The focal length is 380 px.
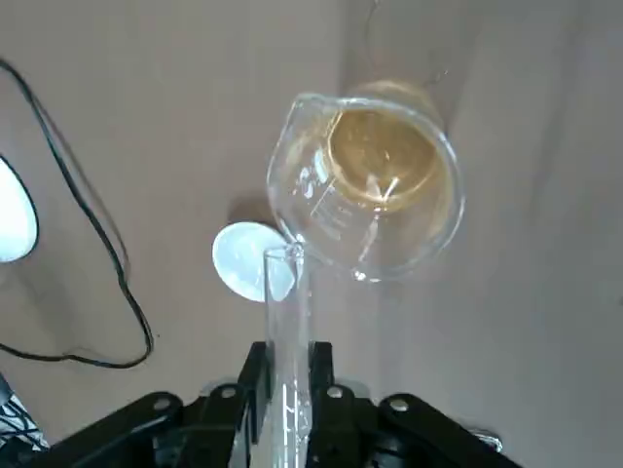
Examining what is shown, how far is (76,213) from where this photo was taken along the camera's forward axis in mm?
334

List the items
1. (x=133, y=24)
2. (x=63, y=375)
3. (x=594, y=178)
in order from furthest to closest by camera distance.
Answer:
1. (x=63, y=375)
2. (x=133, y=24)
3. (x=594, y=178)

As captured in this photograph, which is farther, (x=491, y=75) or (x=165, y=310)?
(x=165, y=310)

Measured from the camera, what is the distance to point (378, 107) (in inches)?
5.65

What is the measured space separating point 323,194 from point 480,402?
0.786ft

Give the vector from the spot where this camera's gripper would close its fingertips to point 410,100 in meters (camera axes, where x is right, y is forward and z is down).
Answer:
(0.062, 0.052, -0.127)

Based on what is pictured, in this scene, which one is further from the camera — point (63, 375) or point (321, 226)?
point (63, 375)

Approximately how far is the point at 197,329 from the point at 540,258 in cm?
29.8

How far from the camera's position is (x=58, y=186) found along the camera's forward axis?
32.4cm

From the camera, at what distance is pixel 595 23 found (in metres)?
0.18

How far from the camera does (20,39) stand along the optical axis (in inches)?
10.43

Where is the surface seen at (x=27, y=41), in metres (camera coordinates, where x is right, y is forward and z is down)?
(-0.201, 0.264, -0.139)

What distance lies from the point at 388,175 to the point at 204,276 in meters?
0.19

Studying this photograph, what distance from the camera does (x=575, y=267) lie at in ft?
0.79

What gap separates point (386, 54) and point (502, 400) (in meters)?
0.28

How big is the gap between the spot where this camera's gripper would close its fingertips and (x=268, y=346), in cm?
2.2

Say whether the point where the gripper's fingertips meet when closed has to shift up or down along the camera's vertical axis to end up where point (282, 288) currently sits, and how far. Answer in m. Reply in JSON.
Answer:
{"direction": "up", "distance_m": 0.033}

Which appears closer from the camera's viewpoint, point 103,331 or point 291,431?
point 291,431

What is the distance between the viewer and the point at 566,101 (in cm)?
19.8

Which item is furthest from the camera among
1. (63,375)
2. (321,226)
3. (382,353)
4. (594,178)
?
(63,375)

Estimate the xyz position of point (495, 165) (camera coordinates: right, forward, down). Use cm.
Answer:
(10.8, 22.2, -4.4)

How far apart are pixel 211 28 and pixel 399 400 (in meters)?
0.23

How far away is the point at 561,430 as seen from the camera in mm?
309

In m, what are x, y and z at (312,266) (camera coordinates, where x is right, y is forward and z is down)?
(0.000, 0.294, 0.021)

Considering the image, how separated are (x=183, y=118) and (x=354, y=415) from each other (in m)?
0.23

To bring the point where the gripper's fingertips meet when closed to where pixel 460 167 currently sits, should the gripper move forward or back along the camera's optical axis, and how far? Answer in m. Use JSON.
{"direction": "forward", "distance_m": 0.072}

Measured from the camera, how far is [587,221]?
0.737 ft
